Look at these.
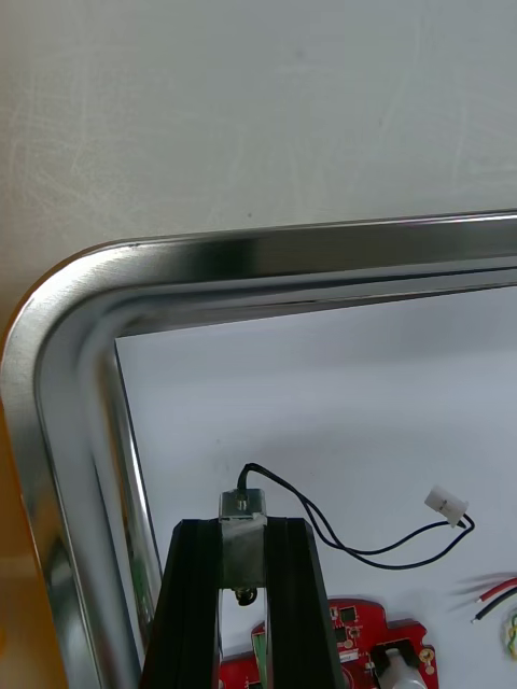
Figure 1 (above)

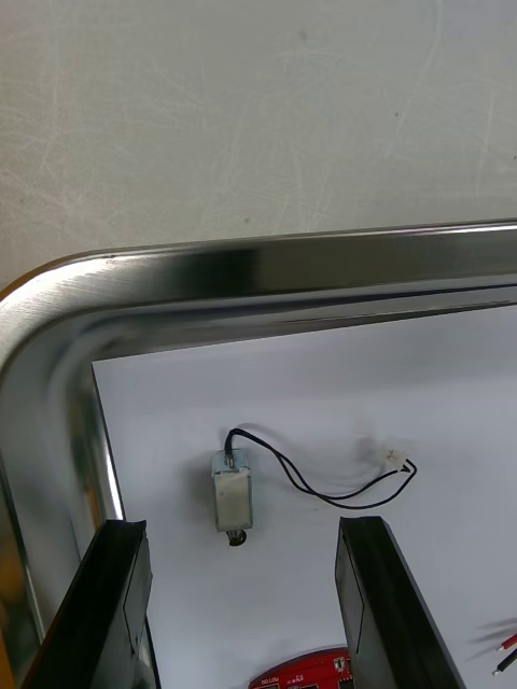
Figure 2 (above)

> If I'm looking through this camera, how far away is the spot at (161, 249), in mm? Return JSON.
{"estimate_mm": 87}
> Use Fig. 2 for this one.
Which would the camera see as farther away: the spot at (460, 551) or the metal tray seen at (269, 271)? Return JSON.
{"estimate": "spot at (460, 551)"}
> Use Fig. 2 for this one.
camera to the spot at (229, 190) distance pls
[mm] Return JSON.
{"estimate_mm": 113}
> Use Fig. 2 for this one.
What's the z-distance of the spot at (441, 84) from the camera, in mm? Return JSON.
{"estimate_mm": 113}
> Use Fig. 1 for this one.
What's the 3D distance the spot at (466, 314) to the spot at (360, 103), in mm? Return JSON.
{"estimate_mm": 78}
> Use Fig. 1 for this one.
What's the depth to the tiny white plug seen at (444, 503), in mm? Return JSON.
{"estimate_mm": 161}
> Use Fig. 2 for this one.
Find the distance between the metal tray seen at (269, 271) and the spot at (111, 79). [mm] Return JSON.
{"estimate_mm": 66}
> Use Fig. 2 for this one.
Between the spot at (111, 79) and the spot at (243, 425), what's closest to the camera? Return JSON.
{"estimate": "spot at (111, 79)"}
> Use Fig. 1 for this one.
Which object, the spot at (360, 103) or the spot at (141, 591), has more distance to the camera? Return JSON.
{"estimate": "spot at (141, 591)"}
